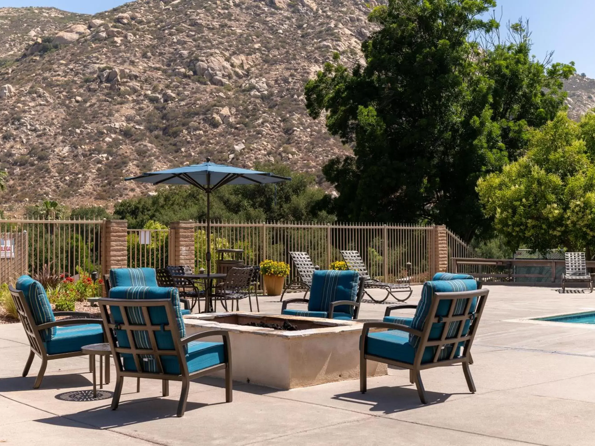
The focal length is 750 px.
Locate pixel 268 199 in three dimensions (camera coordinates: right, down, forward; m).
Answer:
(-1.95, -1.57, 50.29)

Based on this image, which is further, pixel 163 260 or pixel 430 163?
pixel 430 163

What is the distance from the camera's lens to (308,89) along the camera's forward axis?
3586 cm

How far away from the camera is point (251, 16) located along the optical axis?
7275 centimetres

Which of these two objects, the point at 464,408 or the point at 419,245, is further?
the point at 419,245

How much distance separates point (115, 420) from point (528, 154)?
81.6 feet

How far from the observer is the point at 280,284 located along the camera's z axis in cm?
1973

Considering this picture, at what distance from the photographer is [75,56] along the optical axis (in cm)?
6458

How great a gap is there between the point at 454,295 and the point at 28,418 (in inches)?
143

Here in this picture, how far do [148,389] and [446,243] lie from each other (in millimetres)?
20280

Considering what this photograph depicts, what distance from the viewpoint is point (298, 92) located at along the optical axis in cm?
6101

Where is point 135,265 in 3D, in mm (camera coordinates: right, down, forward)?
(-3873, 1009, 17863)

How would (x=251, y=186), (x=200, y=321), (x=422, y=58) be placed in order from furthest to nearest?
(x=251, y=186)
(x=422, y=58)
(x=200, y=321)

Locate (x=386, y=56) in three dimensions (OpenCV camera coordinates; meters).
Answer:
(3.90, -7.32, 32.85)

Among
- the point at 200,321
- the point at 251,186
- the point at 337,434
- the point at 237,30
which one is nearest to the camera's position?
the point at 337,434

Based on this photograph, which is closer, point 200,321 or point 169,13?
point 200,321

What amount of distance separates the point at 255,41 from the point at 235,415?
65.3 metres

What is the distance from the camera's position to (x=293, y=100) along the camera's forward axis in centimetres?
6013

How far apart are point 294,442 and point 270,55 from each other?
63.7 meters

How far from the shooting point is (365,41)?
113 ft

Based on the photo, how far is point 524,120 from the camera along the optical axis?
3366cm

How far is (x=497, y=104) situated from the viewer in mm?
34116

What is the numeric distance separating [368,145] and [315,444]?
2760 centimetres
